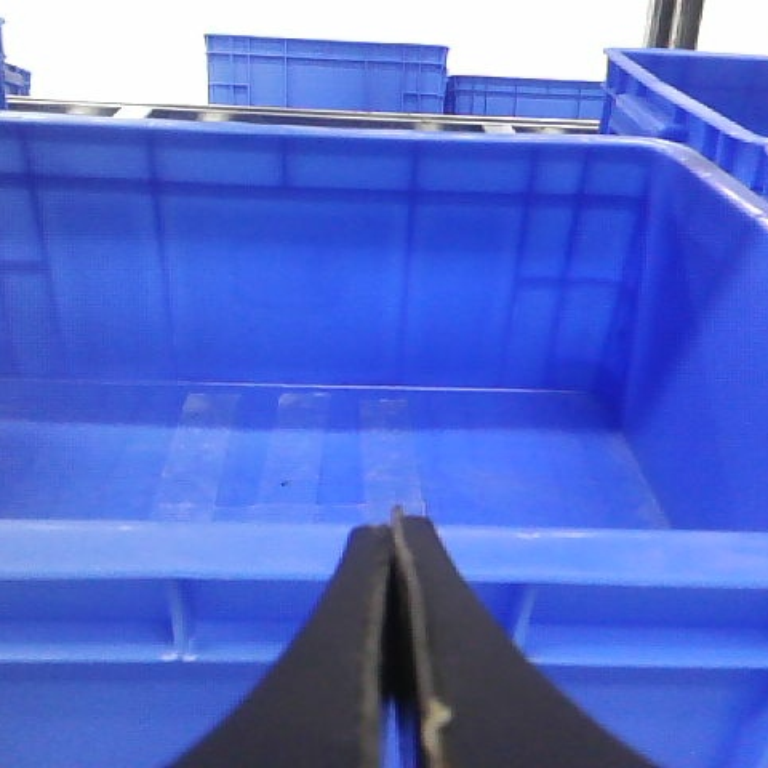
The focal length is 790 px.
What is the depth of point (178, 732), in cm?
18.2
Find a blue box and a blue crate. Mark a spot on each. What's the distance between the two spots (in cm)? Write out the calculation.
Blue box: pixel (175, 352), depth: about 47.7 cm
Blue crate: pixel (252, 71), depth: about 141.4 cm
Difference in the image plane: about 52.8 cm
Depth difference = 141.4 - 47.7 = 93.7 cm
Straight-line distance = sqrt(difference in the image plane^2 + depth difference^2) = sqrt(52.8^2 + 93.7^2) = 107.6 cm
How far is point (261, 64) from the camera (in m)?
1.414
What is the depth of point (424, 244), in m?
0.447
